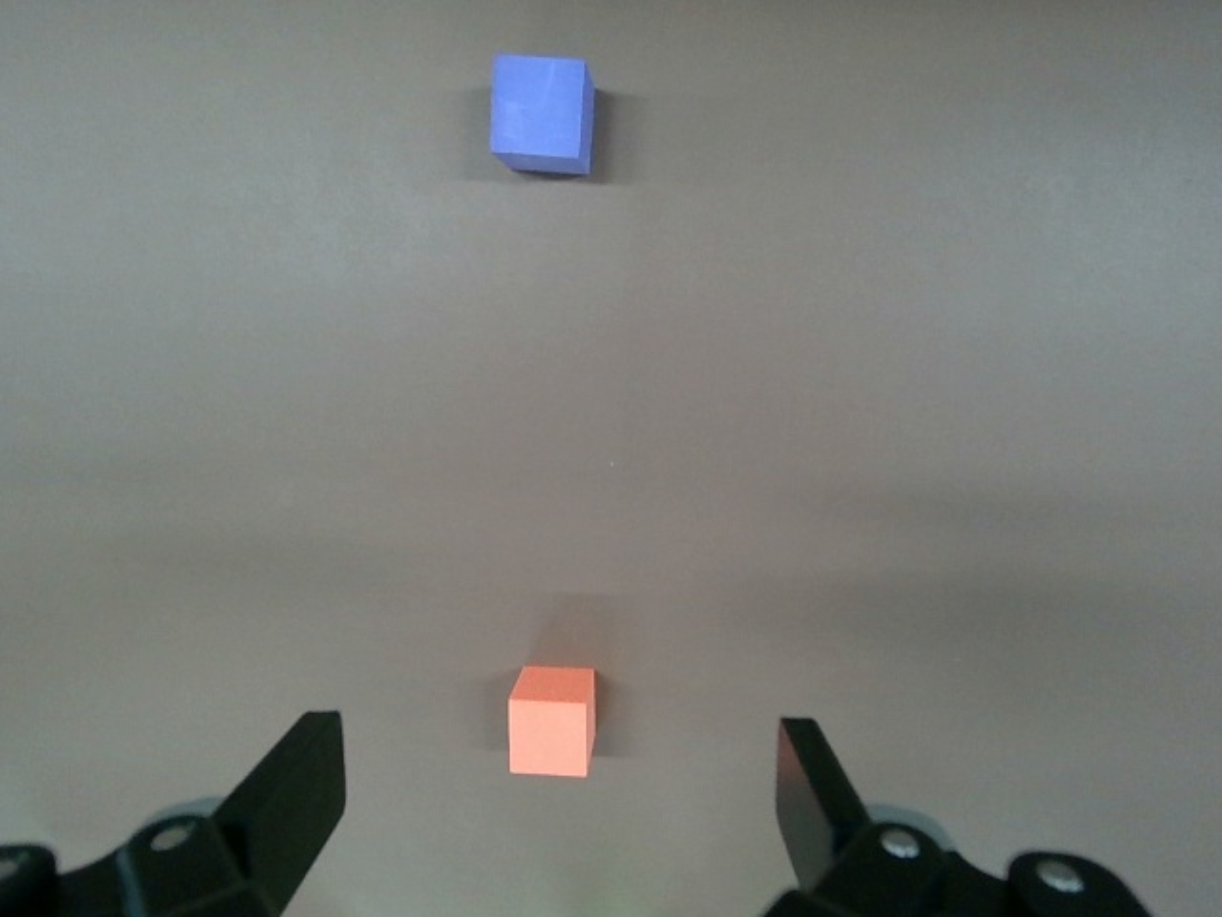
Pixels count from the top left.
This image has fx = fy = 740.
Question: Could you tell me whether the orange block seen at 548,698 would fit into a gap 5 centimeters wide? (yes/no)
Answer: No.

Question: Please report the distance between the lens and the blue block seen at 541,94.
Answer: 47.4 centimeters from the camera.

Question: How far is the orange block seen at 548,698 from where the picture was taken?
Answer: That's 57.4 centimeters.

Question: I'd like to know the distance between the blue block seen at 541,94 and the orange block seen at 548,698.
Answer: About 43.3 centimeters.

